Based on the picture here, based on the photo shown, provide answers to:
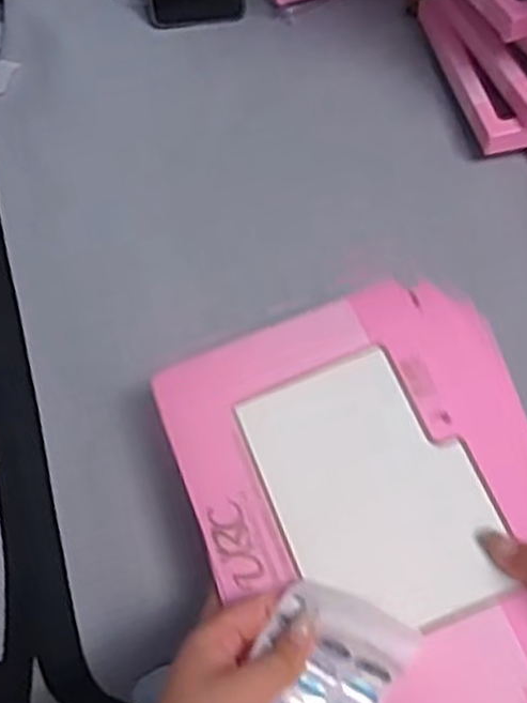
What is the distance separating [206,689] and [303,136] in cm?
42.9

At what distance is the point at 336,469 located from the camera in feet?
1.469

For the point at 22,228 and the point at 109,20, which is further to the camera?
the point at 109,20

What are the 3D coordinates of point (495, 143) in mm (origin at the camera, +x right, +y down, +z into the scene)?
(164, -145, 595)

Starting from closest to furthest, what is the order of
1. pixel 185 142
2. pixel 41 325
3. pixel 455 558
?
pixel 455 558 → pixel 41 325 → pixel 185 142

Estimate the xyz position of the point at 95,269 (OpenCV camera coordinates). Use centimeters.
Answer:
(-12.1, -5.8, 61.6)

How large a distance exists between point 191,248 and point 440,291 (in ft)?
0.674

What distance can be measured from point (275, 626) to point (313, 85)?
43.9 centimetres

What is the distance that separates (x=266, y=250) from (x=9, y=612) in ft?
0.963

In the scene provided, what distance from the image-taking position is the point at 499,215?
57.1cm

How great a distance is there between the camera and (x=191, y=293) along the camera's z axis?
59.5 cm

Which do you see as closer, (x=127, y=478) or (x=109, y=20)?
(x=127, y=478)

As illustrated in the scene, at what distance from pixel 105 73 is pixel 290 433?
15.24 inches

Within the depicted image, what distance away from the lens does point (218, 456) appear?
0.460m

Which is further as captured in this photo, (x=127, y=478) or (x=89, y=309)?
(x=89, y=309)

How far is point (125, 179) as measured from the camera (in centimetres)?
65.7

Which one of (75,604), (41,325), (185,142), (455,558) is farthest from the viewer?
(185,142)

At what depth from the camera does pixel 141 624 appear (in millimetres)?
488

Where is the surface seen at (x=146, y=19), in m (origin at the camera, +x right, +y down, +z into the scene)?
(-0.095, -0.271, 0.718)

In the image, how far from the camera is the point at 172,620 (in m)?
0.490

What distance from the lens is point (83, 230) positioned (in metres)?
0.635

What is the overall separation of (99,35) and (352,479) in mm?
462

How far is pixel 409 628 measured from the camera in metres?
0.397
